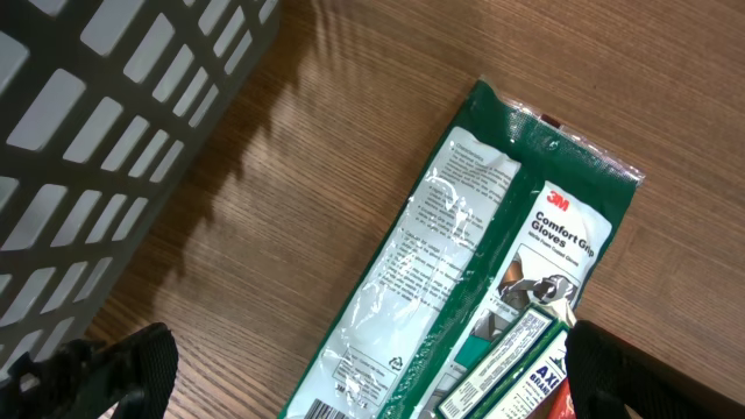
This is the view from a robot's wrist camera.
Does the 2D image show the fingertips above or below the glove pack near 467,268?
The fingertips appear below the glove pack near 467,268 in the 2D image.
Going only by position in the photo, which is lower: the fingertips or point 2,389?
In the photo, point 2,389 appears lower than the fingertips.
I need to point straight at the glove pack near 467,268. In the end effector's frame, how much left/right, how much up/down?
Move the gripper 0.059 meters right and 0.064 meters down.
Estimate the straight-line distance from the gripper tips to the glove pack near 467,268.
0.153 meters in a straight line.
